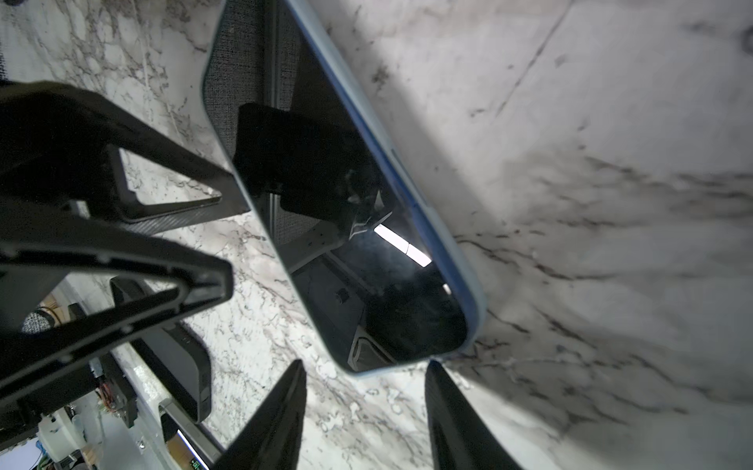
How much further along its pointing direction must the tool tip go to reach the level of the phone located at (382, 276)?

The phone located at (382, 276) lies ahead of the gripper tips, along the gripper axis, by 2 cm.

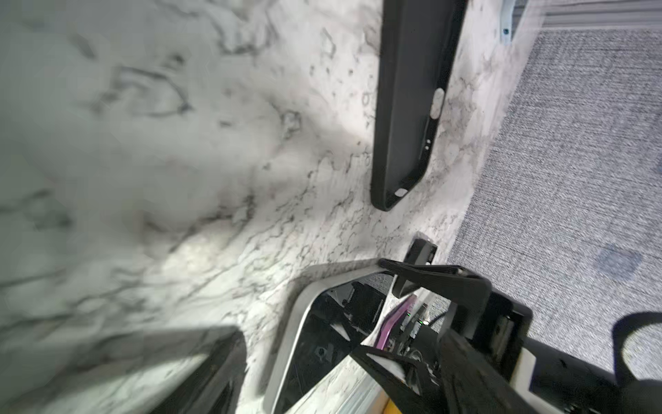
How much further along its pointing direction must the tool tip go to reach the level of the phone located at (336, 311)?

The phone located at (336, 311) lies ahead of the gripper tips, along the gripper axis, by 4 cm.

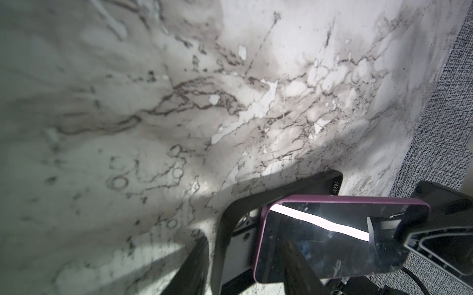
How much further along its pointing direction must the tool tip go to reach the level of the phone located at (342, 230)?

The phone located at (342, 230) lies ahead of the gripper tips, along the gripper axis, by 3 cm.

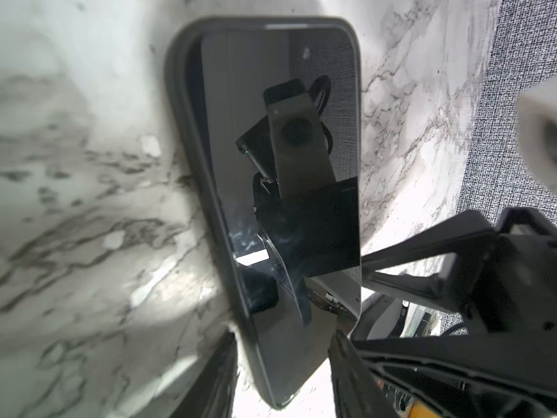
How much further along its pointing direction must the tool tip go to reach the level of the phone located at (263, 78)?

The phone located at (263, 78) lies ahead of the gripper tips, along the gripper axis, by 2 cm.

